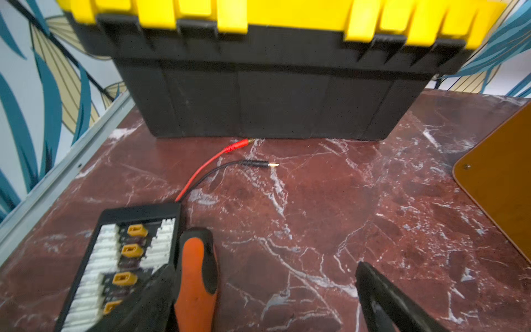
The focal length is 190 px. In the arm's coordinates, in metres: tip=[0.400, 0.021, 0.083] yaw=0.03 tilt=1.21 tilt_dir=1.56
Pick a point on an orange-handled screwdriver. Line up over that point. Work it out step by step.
Orange-handled screwdriver: pixel (196, 286)
Spot straight below the gripper: (255, 297)
Gap right in the picture ~ -0.042 m
Gap up in the picture ~ 0.001 m
Picture right, in the arm's axes = (cos(yaw), sin(yaw)) = (cos(0.03), sin(0.03)) = (1.000, 0.030)
Picture up, in the arm's axes = (-sin(yaw), cos(yaw)) = (-0.030, 1.000)
Move = gap right * picture right + gap up * picture up = -0.042 * (1.000, 0.030) + 0.001 * (-0.030, 1.000) = (-0.042, 0.000) m
Goal = tip + move = (0.400, 0.021) + (-0.042, 0.000) = (0.358, 0.021) m
Distance to move = sqrt((-0.042)**2 + 0.000**2) = 0.042 m
Already lined up (within 0.02 m)? 0.042 >= 0.02, so no
